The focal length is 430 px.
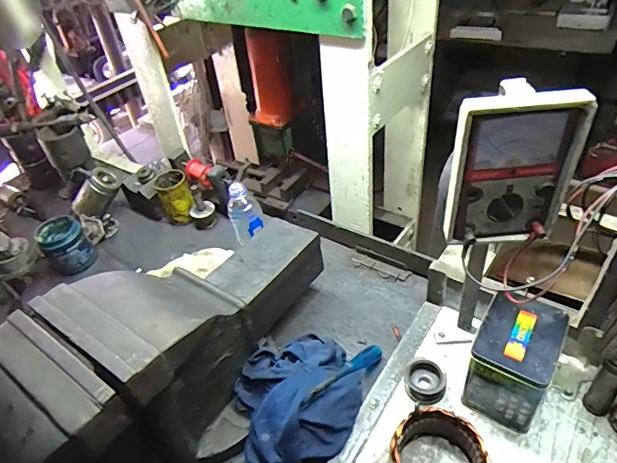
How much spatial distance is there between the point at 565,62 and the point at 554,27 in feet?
0.90

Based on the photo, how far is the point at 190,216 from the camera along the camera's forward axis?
3.385 ft

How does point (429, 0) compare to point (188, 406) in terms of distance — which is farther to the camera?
point (429, 0)

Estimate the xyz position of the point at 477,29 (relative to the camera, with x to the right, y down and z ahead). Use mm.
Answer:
(958, -1140, 2427)

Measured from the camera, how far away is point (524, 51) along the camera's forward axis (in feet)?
7.45

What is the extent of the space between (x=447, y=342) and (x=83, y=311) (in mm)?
529

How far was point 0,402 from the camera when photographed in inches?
17.23

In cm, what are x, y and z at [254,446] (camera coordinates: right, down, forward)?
(-7.4, 29.4, 58.7)

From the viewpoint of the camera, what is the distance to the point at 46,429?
0.41 metres

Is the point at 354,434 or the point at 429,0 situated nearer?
the point at 354,434

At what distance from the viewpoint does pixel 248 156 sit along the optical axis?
162.7 centimetres

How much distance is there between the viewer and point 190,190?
39.26 inches

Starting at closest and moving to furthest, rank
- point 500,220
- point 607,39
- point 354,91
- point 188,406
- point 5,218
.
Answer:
point 500,220, point 188,406, point 354,91, point 5,218, point 607,39

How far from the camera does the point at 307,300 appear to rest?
841 mm

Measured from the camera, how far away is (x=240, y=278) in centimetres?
69.1

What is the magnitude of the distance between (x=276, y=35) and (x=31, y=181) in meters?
0.83

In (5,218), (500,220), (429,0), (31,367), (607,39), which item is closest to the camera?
(31,367)

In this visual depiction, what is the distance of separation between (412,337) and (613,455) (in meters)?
0.29

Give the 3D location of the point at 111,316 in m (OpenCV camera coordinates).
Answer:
(-0.231, 0.100, 0.503)

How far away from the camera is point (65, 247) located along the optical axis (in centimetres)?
91.3

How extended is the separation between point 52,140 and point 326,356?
2.739 feet

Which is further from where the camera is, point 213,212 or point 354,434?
point 213,212

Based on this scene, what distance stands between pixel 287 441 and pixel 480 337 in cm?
28.3
